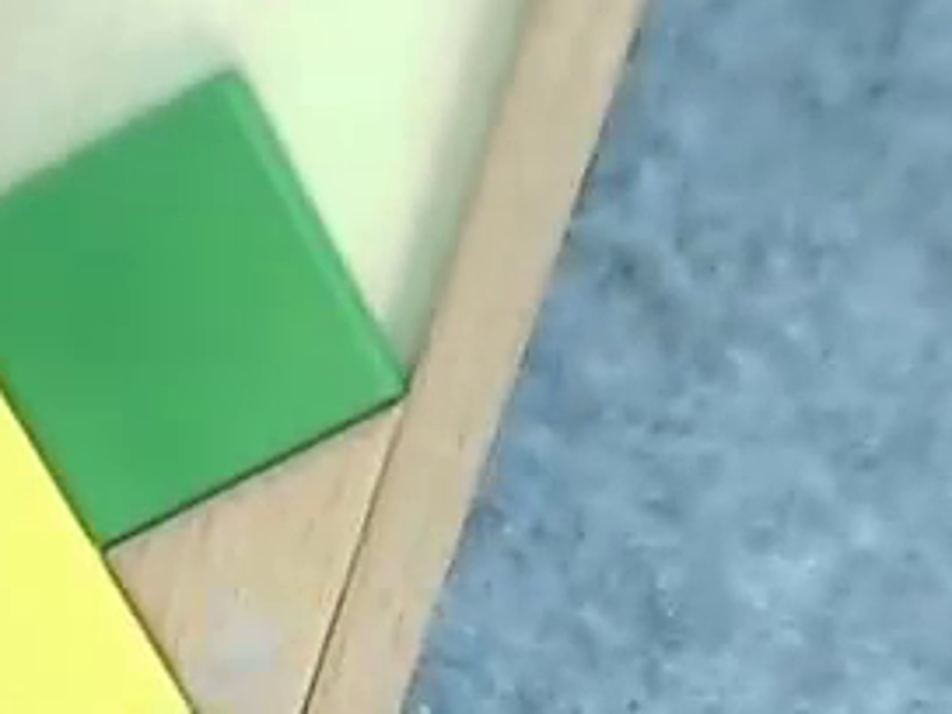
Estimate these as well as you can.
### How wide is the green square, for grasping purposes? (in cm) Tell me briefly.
Approximately 3.6 centimetres.

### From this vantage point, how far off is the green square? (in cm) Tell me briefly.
I'd estimate 15.3 centimetres.

